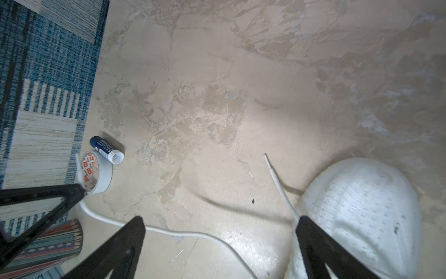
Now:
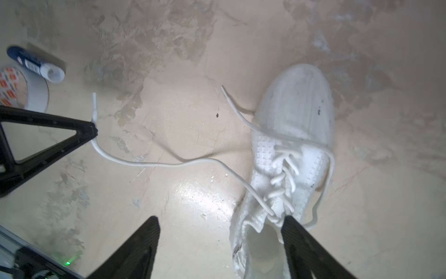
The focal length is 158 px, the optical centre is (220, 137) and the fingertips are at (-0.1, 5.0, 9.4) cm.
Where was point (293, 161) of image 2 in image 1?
out of view
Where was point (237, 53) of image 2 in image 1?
[270, 136]
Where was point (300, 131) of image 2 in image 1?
[362, 242]
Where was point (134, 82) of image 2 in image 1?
[174, 163]
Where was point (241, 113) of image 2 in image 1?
[285, 191]
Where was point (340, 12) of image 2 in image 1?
[393, 88]
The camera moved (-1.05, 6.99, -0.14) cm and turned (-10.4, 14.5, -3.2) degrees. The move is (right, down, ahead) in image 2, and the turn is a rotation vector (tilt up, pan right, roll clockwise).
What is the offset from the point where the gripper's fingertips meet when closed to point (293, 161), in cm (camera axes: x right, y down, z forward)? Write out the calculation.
Match in image 1: out of view, so can't triangulate
Depth by eye ≈ 16.9 cm
Right of the camera = (x − centre x) × depth / focal length = (293 − 220) × 16.9 / 158 = 7.8 cm
Down from the camera = (y − centre y) × depth / focal length = (161 − 137) × 16.9 / 158 = 2.6 cm
From the fingertips = (right, down, depth) − fingertips = (7.8, 2.6, 16.9) − (-0.1, 5.0, 9.4) = (7.9, -2.4, 7.5) cm
Between the fingers? no
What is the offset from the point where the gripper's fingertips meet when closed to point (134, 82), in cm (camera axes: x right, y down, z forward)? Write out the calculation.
Match in image 1: (174, 163)
Lens distortion: small, but non-square pixels can throw off triangulation
Depth by eye ≈ 24.7 cm
Right of the camera ≈ -13.5 cm
Down from the camera ≈ -8.1 cm
From the fingertips = (right, down, depth) − fingertips = (-13.5, -8.1, 24.7) − (-0.1, 5.0, 9.4) = (-13.4, -13.1, 15.3) cm
Between the fingers? no
